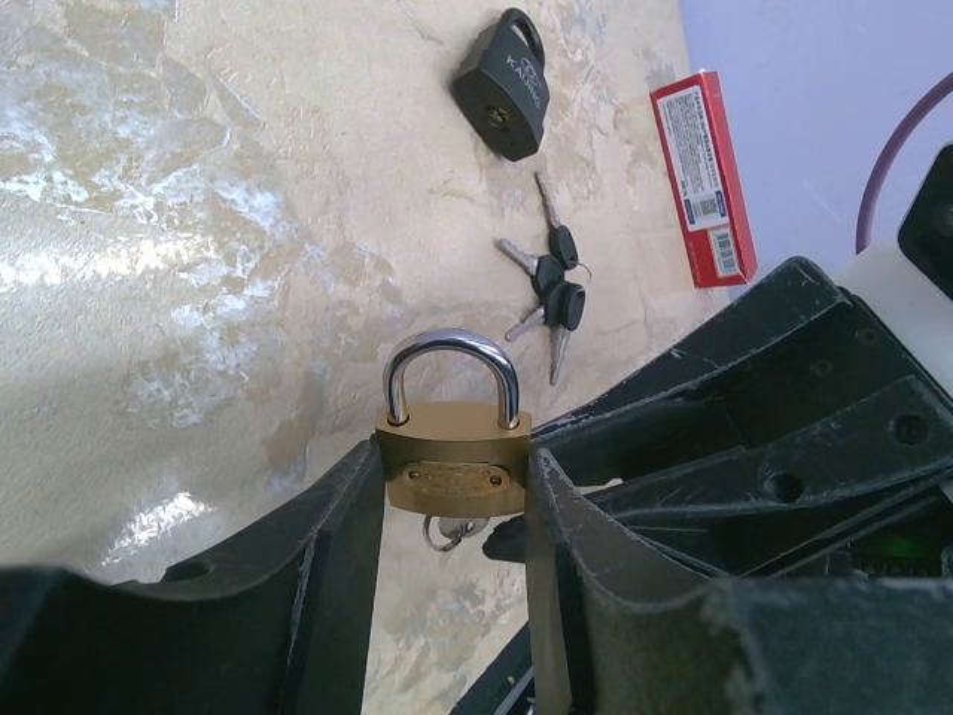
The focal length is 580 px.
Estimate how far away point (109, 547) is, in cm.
17.0
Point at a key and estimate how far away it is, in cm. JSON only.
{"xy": [544, 268], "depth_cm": 34.8}
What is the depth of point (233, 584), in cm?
6.5
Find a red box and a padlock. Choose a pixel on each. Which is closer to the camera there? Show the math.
Red box: pixel (690, 105), depth ≈ 49.5 cm
Padlock: pixel (454, 458), depth ≈ 13.3 cm
Compare the depths: 13.3 < 49.5
Closer: padlock
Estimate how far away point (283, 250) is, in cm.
22.1
